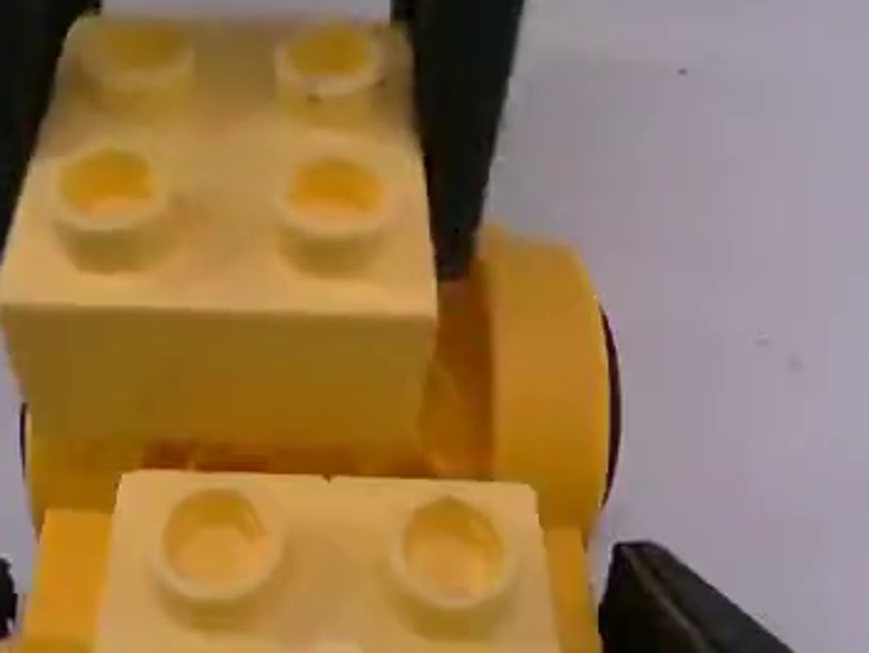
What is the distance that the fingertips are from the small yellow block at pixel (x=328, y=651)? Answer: roughly 33 millimeters
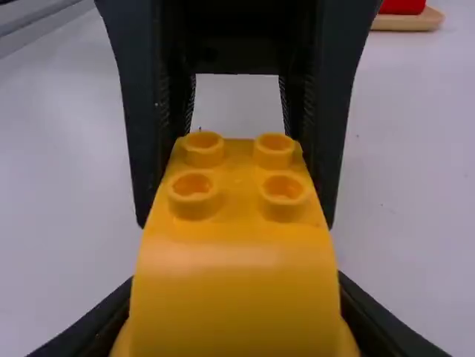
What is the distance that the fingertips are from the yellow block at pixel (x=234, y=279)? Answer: roughly 52 millimeters
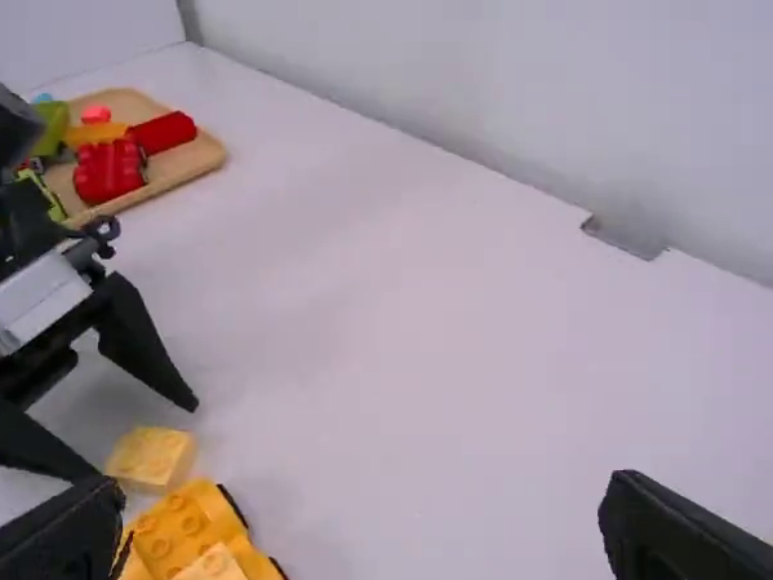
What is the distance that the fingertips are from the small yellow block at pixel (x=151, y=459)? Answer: roughly 213 millimeters
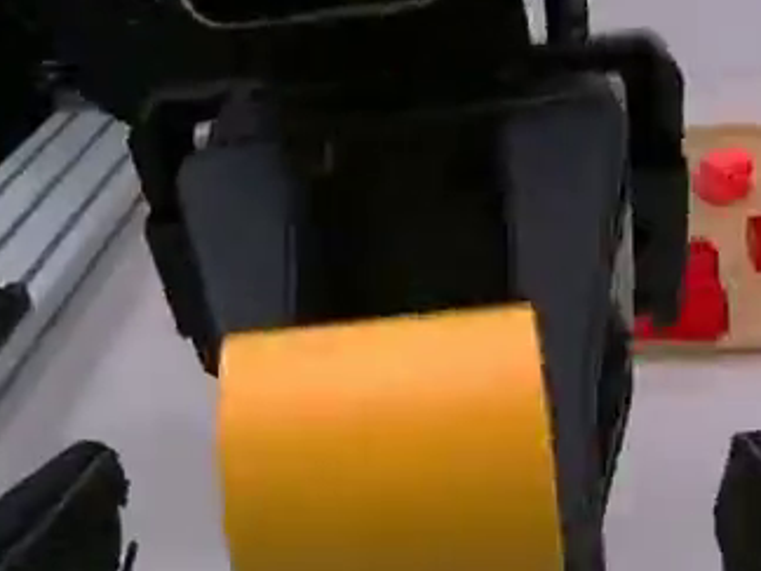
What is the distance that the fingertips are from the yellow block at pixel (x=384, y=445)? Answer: roughly 13 millimeters
